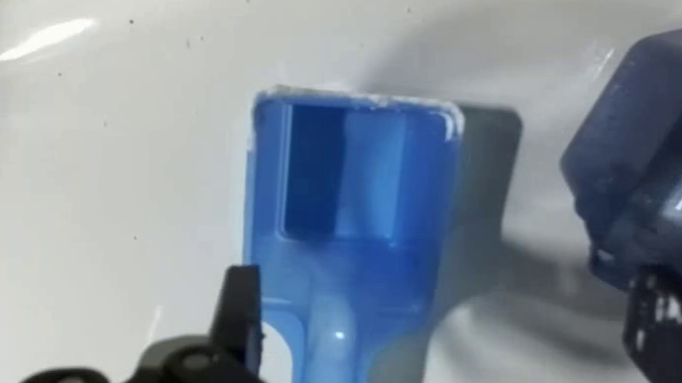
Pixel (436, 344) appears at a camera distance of 29.4 centimeters.
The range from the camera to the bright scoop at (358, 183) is 26.3 centimeters.
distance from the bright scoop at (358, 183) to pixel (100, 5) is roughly 10.8 centimeters
